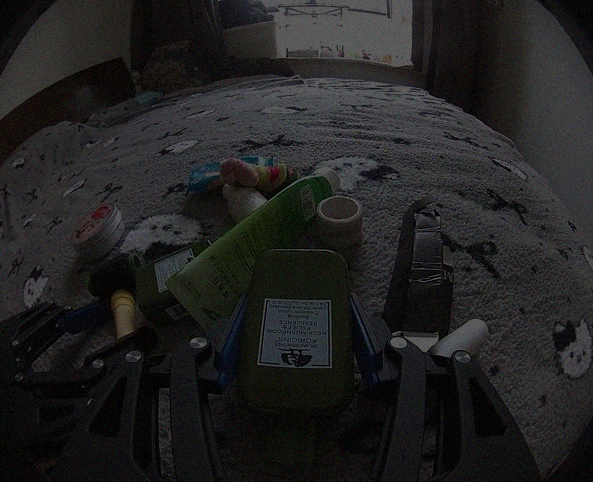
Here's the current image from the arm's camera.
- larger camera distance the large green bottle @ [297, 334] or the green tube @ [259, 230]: green tube
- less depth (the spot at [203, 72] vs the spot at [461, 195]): spot at [461, 195]
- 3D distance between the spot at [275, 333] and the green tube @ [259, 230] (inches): 3
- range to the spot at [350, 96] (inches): 21
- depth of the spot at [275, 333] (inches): 4
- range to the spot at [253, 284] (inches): 4
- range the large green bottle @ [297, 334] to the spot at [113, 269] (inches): 6
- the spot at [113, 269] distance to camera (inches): 5
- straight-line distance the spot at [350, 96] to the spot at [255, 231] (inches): 23
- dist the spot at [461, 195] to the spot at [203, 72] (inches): 68
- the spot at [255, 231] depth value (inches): 6
